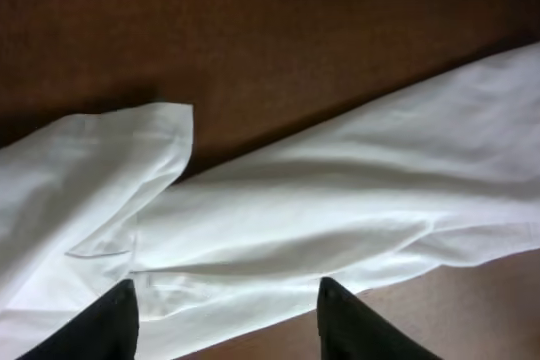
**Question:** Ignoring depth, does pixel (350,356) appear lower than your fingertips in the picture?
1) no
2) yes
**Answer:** 2) yes

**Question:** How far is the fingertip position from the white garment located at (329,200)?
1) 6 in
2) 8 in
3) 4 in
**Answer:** 1) 6 in

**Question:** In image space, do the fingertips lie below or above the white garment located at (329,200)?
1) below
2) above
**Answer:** 1) below

